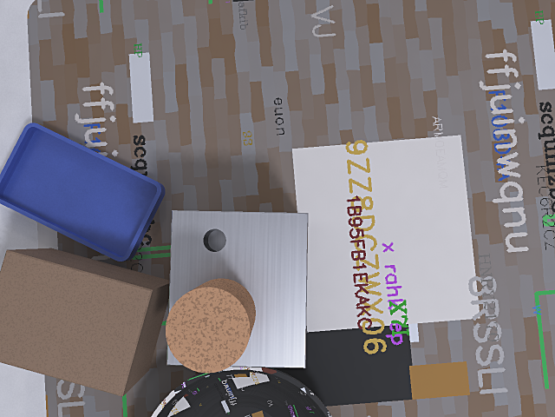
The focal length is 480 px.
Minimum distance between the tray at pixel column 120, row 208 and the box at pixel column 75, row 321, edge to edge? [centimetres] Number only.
0.4
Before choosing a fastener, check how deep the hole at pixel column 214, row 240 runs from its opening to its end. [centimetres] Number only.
1.6
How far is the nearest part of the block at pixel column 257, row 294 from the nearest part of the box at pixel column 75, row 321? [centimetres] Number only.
1.4
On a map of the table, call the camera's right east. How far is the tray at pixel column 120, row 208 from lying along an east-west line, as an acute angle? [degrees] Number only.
26
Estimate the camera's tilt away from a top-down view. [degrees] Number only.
4
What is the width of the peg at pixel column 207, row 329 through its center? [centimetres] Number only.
3.5
